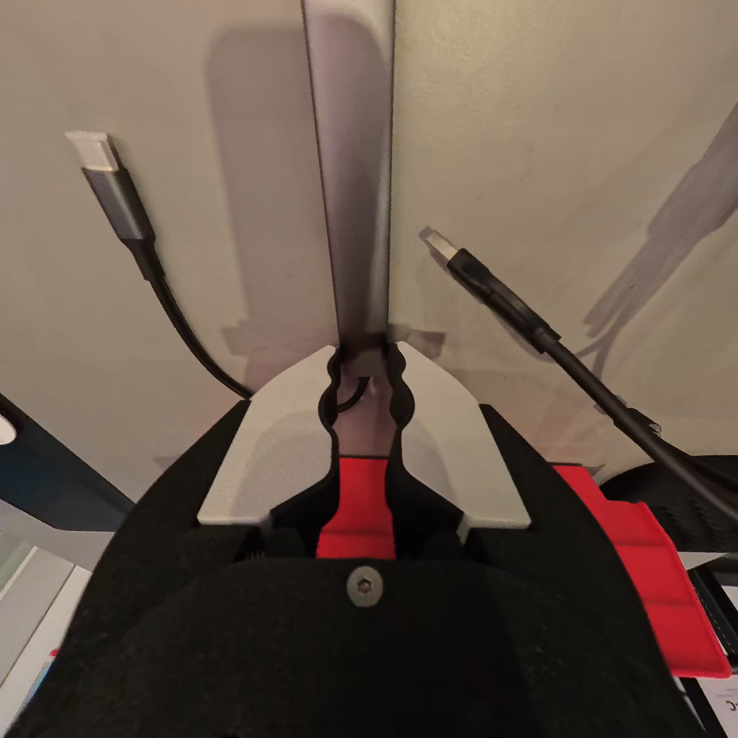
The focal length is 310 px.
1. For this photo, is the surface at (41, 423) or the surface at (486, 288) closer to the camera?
The surface at (486, 288).
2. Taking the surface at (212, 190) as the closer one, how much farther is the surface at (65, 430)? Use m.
0.096 m.
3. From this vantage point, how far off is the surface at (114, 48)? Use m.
0.079 m.
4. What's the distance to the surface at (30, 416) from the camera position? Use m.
0.189 m.
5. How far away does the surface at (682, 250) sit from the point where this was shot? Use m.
0.111 m.
